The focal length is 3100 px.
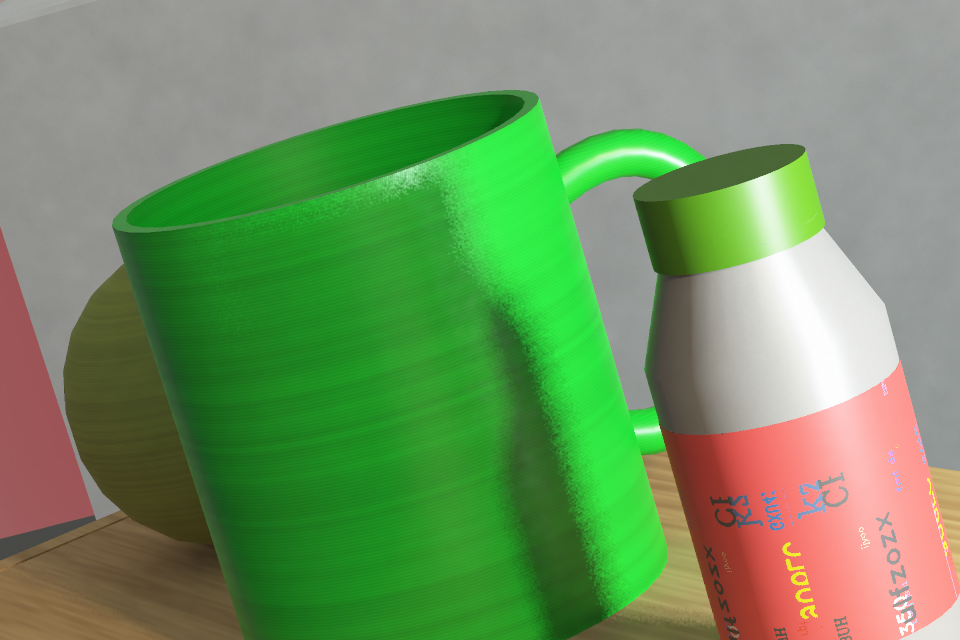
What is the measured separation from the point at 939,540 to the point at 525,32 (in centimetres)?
142.4

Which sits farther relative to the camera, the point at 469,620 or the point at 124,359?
the point at 124,359

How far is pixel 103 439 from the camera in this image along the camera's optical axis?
0.723m

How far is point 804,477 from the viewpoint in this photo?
20.05 inches

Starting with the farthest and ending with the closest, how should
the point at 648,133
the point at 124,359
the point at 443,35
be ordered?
the point at 443,35
the point at 124,359
the point at 648,133

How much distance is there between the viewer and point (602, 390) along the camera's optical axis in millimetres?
625

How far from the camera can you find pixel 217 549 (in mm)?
638

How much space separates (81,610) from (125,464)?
0.040 m

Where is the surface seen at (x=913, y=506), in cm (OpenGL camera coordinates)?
(7.3, -3.1, -51.8)

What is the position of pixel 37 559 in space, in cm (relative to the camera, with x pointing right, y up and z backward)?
(-11.3, -6.1, -79.4)

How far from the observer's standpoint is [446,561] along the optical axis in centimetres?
60.4

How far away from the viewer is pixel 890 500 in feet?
1.688

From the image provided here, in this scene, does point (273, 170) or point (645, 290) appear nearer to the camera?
point (273, 170)

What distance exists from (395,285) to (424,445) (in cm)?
3.2

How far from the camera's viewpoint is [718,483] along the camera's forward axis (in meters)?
0.515

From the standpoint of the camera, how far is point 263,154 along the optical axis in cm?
67.2

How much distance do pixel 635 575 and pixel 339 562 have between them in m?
0.062
